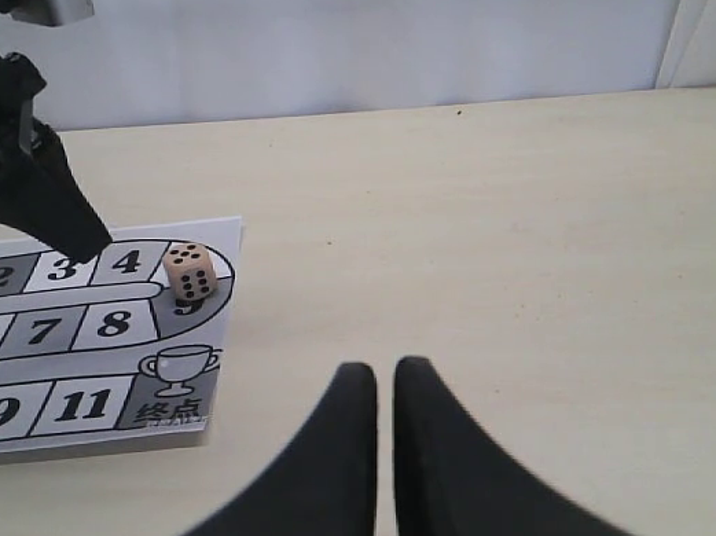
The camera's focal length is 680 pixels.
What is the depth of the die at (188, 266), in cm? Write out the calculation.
Physical size ≈ 3.9 cm
Endpoints: (182, 243), (198, 298)
Size in pixels = √((198 − 182)² + (298 − 243)²) = 57 px
Distance from the camera = focal length × physical size / size in pixels = 680 × 3.9 / 57 = 46.5 cm
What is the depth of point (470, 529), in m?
0.064
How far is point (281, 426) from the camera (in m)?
0.354
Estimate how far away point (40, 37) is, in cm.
63.8
